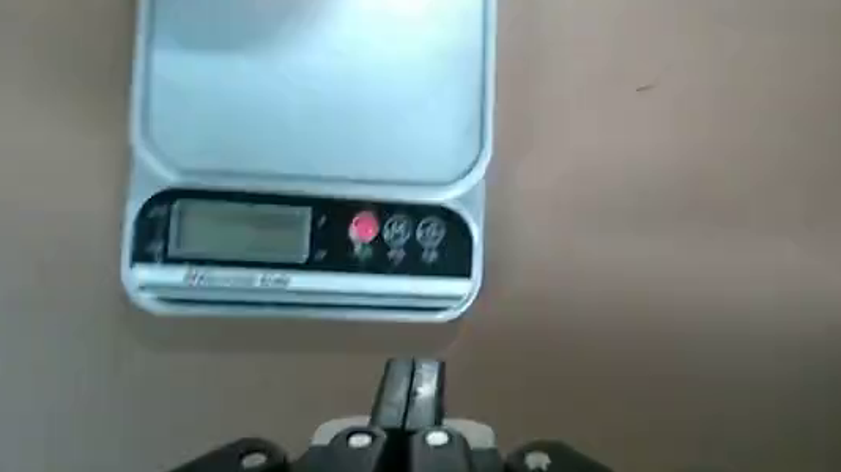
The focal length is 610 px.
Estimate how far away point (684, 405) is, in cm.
30.8
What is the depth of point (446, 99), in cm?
25.6
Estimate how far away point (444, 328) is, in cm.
28.6
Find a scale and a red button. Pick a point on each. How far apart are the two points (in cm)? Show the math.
Scale: pixel (312, 66), depth ≈ 24.6 cm
Red button: pixel (364, 225), depth ≈ 26.1 cm
Gap in the image plane ≈ 6.8 cm
Depth gap = 26.1 − 24.6 = 1.5 cm
Distance = √(gap in the image plane² + depth gap²) = √(6.8² + 1.5²) = 7.0 cm
